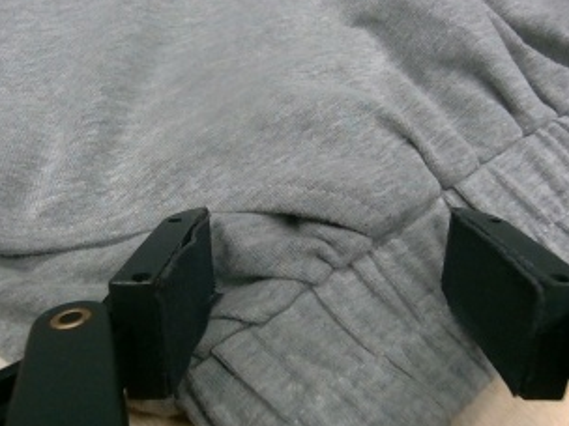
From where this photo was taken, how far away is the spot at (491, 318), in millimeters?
80 millimeters

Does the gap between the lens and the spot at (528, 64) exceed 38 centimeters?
no

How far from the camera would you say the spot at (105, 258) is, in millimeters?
101 millimeters

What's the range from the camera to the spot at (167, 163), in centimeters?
12.1 centimeters

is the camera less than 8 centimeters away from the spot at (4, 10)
no

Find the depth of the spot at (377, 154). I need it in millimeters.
119 millimeters

